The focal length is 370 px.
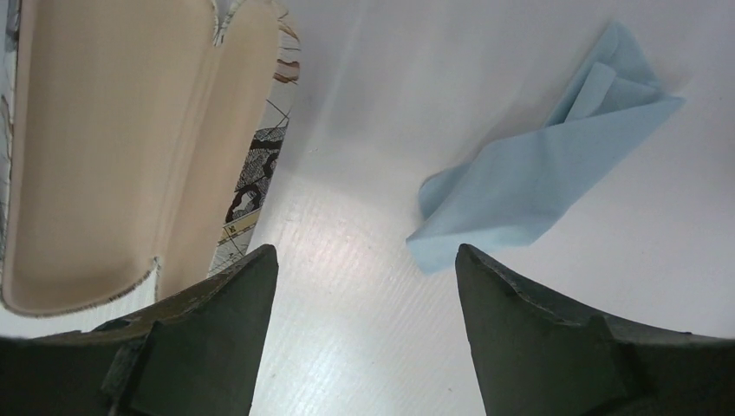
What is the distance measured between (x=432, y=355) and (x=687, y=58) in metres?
0.19

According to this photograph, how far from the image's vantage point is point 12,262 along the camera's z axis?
5.49 inches

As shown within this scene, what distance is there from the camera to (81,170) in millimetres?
142

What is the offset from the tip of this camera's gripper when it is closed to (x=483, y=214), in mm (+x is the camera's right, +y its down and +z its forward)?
(51, -14, 13)

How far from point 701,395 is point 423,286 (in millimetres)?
158

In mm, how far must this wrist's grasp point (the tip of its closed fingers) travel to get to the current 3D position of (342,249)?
45

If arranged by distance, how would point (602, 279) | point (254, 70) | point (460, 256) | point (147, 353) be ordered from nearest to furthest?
1. point (147, 353)
2. point (254, 70)
3. point (460, 256)
4. point (602, 279)

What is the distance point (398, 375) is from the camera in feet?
0.74

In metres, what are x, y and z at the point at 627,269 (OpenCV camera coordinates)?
(0.135, 0.032, 0.194)

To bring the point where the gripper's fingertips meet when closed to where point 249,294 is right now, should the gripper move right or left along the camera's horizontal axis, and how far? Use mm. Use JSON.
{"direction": "left", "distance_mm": 35}

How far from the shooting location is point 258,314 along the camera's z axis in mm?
122

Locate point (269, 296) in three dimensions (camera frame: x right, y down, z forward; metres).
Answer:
(-0.037, 0.033, 0.138)

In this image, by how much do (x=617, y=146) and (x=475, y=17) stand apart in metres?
0.08

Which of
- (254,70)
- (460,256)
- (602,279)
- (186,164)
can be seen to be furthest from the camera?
(602,279)

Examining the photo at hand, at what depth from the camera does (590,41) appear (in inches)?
5.98

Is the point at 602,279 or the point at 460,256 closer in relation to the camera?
the point at 460,256

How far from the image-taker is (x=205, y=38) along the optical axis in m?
0.15

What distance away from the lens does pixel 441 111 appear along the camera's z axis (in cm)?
16.4

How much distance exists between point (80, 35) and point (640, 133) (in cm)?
21.1

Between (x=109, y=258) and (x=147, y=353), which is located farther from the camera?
(x=109, y=258)

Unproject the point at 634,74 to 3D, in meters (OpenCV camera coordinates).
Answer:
(0.110, -0.056, 0.154)

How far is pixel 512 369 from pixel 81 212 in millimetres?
170

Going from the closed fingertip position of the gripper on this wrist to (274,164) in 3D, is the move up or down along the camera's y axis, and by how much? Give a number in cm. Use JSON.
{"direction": "up", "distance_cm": 3.2}

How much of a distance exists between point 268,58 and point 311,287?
4.93 inches

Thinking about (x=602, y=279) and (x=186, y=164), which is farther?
(x=602, y=279)

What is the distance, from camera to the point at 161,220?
188mm

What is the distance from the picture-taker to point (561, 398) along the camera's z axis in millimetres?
70
